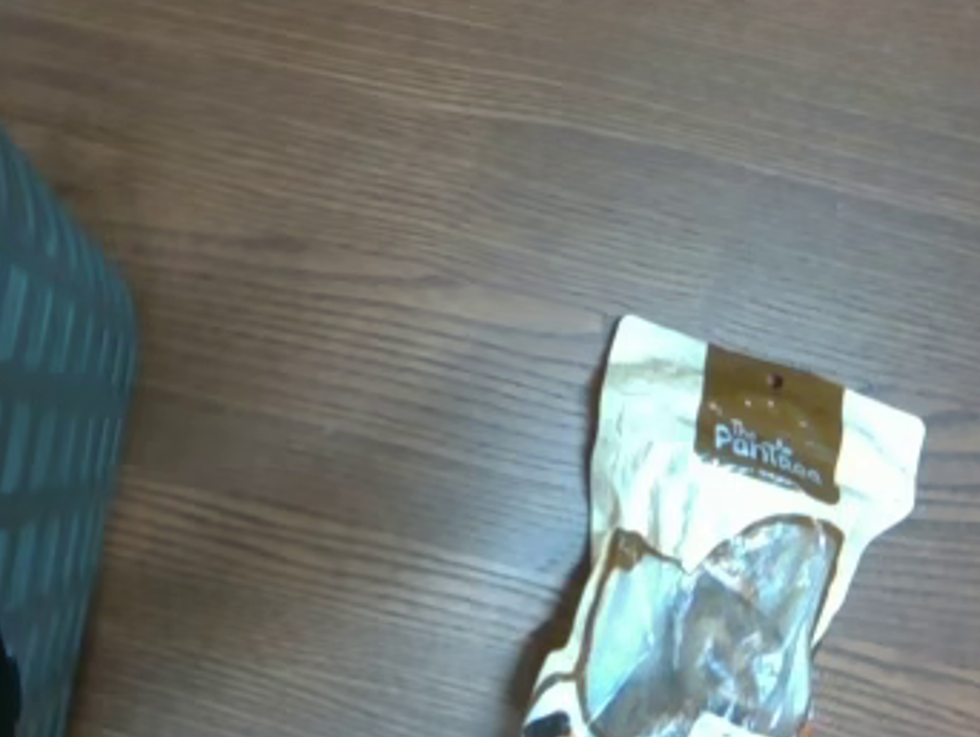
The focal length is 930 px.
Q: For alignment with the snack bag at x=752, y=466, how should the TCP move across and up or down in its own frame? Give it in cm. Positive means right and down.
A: [12.2, 15.8]
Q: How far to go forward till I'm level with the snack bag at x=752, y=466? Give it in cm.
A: 27.5
